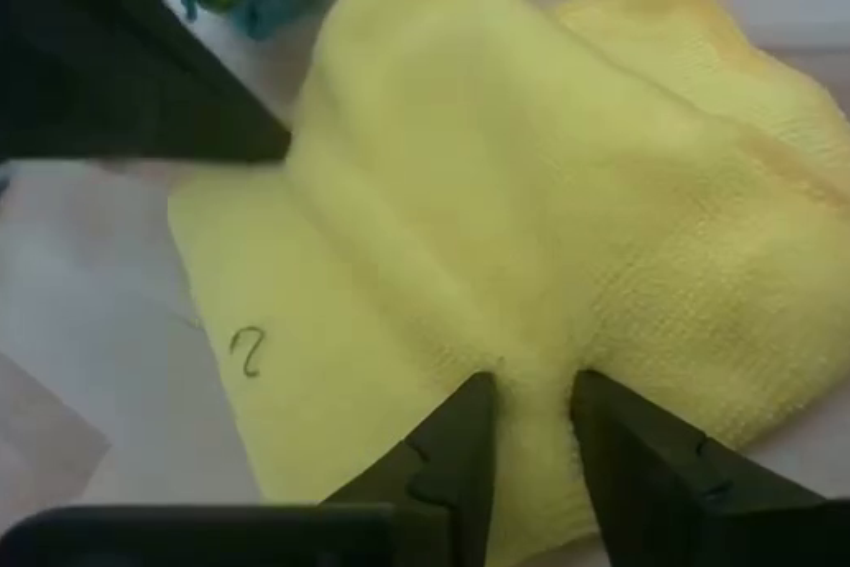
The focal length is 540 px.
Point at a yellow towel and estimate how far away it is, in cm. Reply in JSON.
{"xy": [576, 191], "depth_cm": 11.4}
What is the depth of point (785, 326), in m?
0.10
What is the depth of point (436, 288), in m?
0.12
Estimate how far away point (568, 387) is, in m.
0.11
